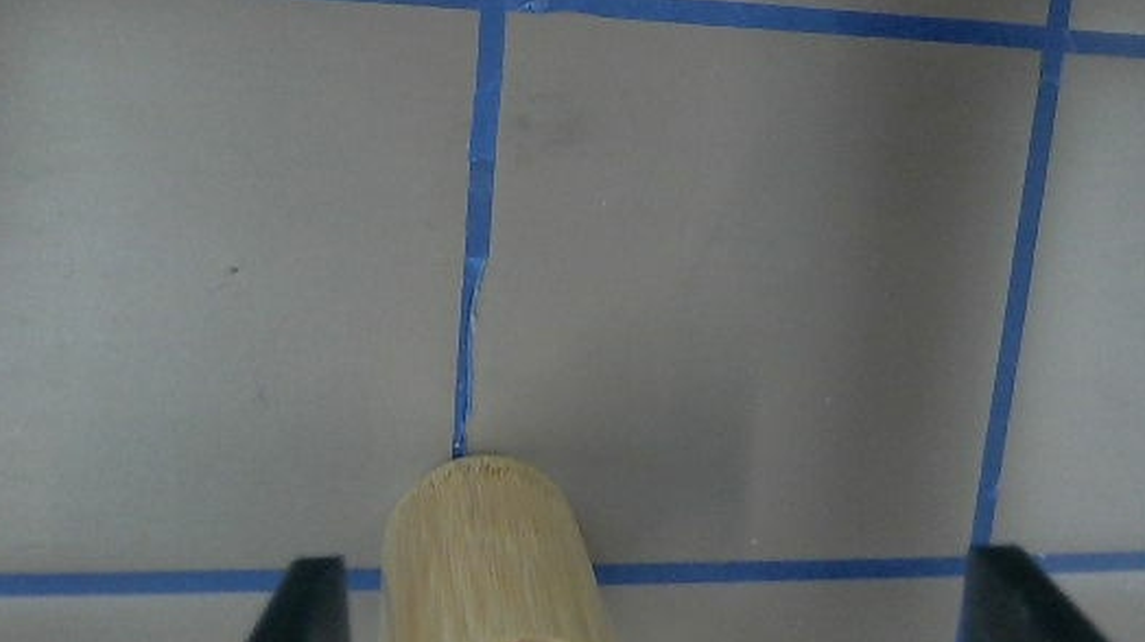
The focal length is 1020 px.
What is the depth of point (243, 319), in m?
0.392
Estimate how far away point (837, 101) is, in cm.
41.3
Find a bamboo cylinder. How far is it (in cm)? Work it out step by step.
Position in the image: (486, 564)
Opposite edges: (383, 592), (597, 592)
Size in pixels = 597 − 383 = 214 px
Actual size ≈ 7.6 cm
Depth = focal length × actual size / size in pixels = 1020 × 7.6 / 214 = 36.2 cm
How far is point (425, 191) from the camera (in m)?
0.394
